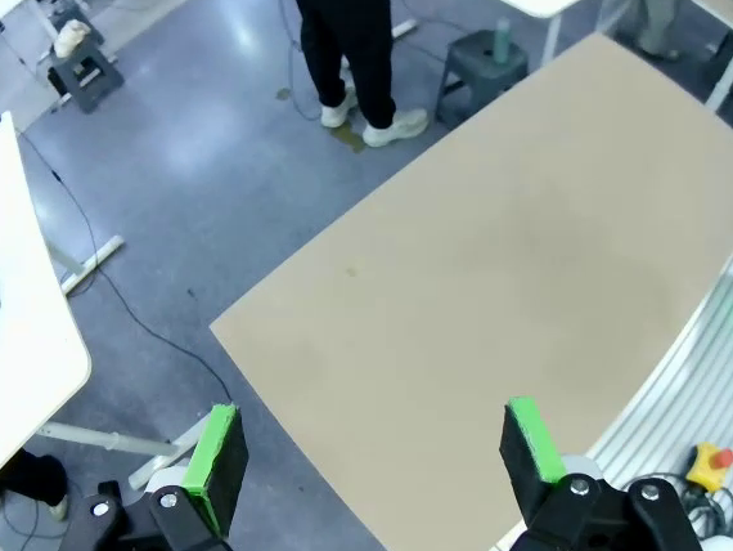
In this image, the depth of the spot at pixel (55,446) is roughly 1.65 m.
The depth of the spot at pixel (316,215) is 1.94 m.
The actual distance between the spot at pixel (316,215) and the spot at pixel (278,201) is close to 0.20 m.
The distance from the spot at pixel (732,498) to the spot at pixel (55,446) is 2.37 m.
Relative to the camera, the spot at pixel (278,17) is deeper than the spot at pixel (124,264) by 0.62 m.
